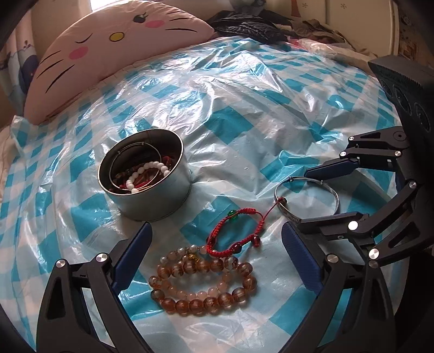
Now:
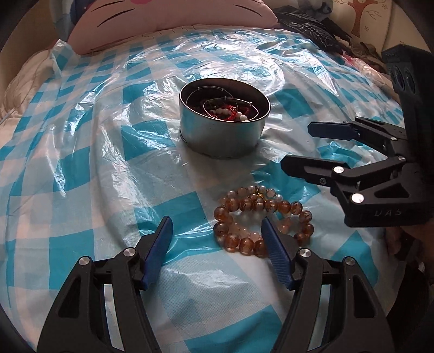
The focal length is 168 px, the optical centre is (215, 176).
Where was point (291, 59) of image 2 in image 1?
[229, 67]
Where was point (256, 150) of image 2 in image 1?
[188, 198]
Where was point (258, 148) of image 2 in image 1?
[190, 196]
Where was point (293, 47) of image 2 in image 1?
[231, 53]
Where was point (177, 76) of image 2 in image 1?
[111, 137]
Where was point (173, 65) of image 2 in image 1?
[111, 120]
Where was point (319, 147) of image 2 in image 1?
[262, 169]
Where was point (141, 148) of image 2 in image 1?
[88, 228]
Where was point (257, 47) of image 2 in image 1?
[194, 67]
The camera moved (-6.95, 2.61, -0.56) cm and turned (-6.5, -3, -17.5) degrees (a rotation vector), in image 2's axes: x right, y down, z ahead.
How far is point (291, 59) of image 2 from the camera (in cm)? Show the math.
In image 1: (229, 67)
Lens distortion: too large to triangulate
Depth ≈ 39.1 cm
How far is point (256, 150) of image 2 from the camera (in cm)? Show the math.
In image 1: (188, 198)
Lens distortion: small
Corrected for the turn = (188, 198) rotated by (6.5, 3, 17.5) degrees = (195, 171)
Disparity in x = 195 − 256 = -61 px
Pixels from centre = 195 − 215 = -20 px
Depth = (focal length × move right − pixels from centre × move ahead) ÷ disparity = (168 × (-6.95) − (-20) × (-0.56)) ÷ (-61) = (-1167.6 − 11.2) ÷ (-61) = -1178.8 ÷ (-61) = 19.3 cm
